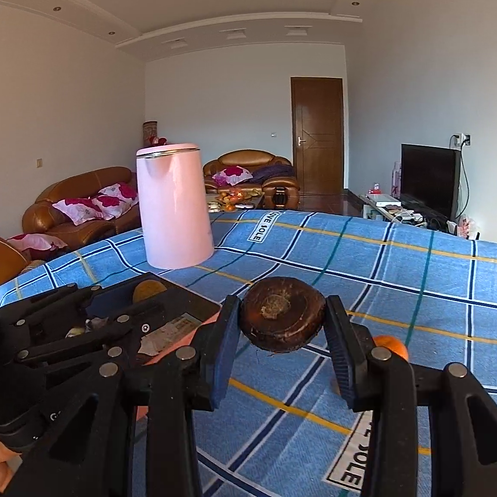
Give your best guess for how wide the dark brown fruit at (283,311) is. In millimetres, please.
33 mm or so.
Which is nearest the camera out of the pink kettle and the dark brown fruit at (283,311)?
Looks like the dark brown fruit.
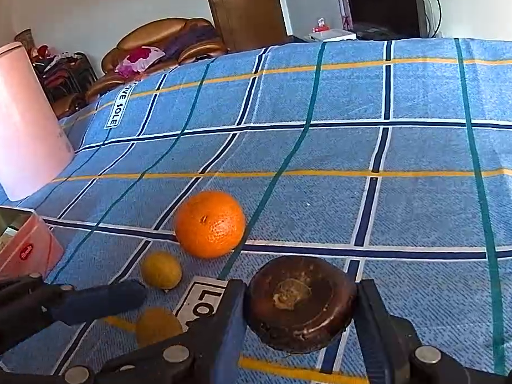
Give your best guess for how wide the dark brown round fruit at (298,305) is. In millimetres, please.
34 mm or so.
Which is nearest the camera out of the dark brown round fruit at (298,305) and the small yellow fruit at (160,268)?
Looks like the dark brown round fruit.
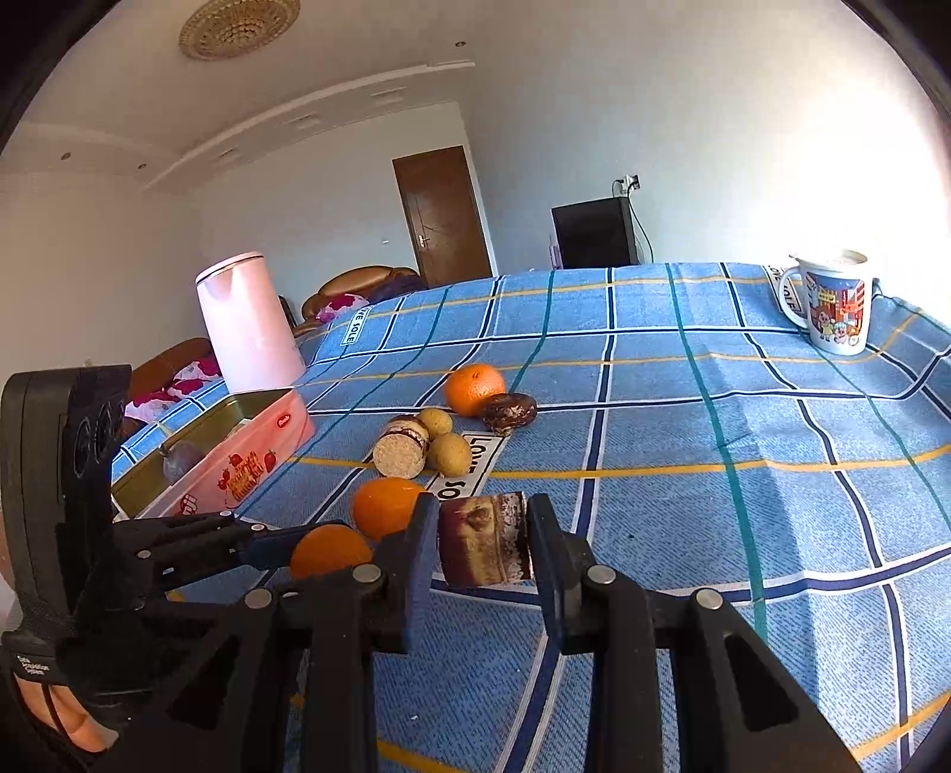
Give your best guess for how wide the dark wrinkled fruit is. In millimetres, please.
36 mm or so.
